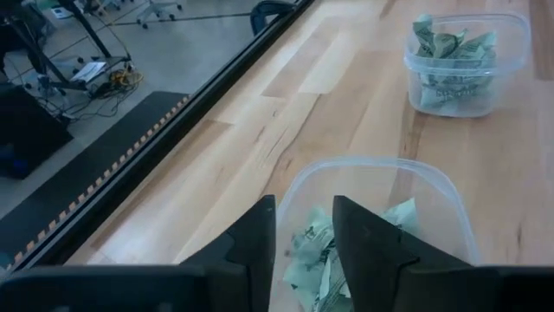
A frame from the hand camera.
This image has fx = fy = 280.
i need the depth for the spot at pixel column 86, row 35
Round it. about 3.49 m
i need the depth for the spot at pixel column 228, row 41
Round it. about 2.68 m
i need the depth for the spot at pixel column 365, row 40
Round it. about 0.37 m
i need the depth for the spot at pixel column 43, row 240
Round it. about 0.23 m
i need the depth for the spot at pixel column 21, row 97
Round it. about 1.87 m
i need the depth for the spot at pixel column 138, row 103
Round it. about 2.25 m
